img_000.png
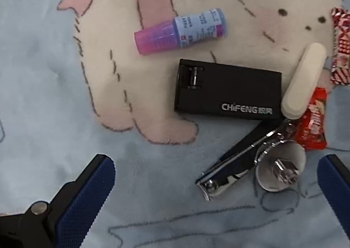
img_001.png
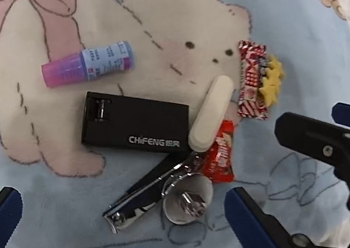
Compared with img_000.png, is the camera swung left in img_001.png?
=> no
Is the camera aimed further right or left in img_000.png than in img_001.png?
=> left
